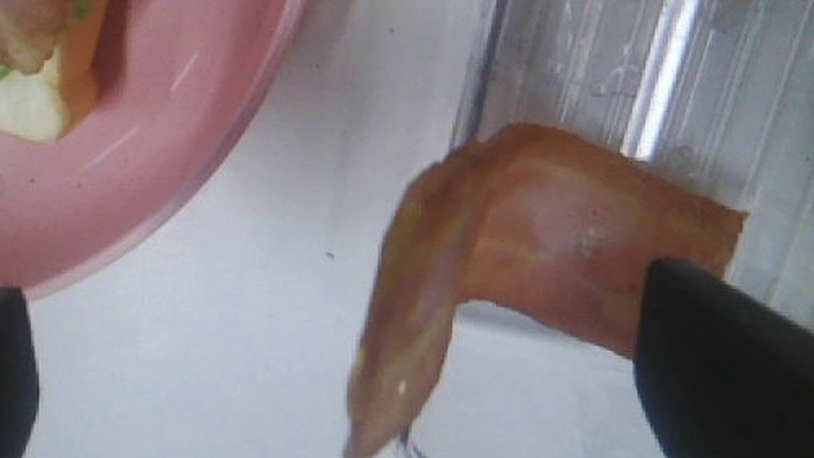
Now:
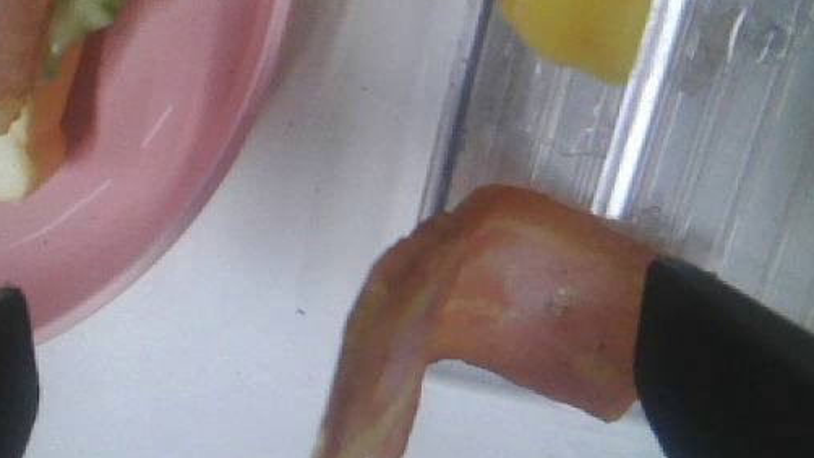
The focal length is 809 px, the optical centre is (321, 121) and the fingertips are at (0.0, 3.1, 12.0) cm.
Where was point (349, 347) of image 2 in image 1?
[386, 264]
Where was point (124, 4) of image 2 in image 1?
out of view
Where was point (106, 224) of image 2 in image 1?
[137, 168]
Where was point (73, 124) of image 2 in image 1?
[104, 67]
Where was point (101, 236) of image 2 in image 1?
[132, 180]
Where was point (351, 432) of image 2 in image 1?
[388, 353]
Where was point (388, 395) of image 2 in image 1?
[423, 320]
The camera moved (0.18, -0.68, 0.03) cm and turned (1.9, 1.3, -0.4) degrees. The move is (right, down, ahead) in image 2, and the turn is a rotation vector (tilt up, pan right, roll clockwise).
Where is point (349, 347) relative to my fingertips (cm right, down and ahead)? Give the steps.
Match in image 1: (386, 264)
Lens distortion: small
Without the rotation = (386, 264) rotated by (-1.9, -1.3, 0.4) degrees = (367, 292)
Disparity in y = 292 - 347 = -55 px
Pixels from centre = 292 - 121 = 171 px
Depth = (focal length × move down - pixels from centre × move ahead) / disparity = (809 × (-0.68) - 171 × 0.03) / (-55) = (-550.12 - 5.13) / (-55) = -555.25 / (-55) = 10.1 cm
Right of the camera = (x - centre x) × depth / focal length = (349 - 321) × 10.1 / 809 = 0.3 cm
Down from the camera = (y - centre y) × depth / focal length = (347 - 121) × 10.1 / 809 = 2.8 cm
From the fingertips = (right, down, depth) - fingertips = (0.3, 2.8, 10.1) - (0.0, 3.1, 12.0) = (0.3, -0.3, -1.9) cm
Would the fingertips close on that exact spot? yes
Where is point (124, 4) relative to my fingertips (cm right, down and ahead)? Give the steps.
Match in image 1: out of view, so can't triangulate
Depth by eye ≈ 17.0 cm
Right of the camera = (x - centre x) × depth / focal length = (124 - 321) × 17.0 / 809 = -4.1 cm
Down from the camera = (y - centre y) × depth / focal length = (4 - 121) × 17.0 / 809 = -2.5 cm
From the fingertips = (right, down, depth) - fingertips = (-4.1, -2.5, 17.0) - (0.0, 3.1, 12.0) = (-4.1, -5.6, 5.0) cm
Would the fingertips close on that exact spot? no
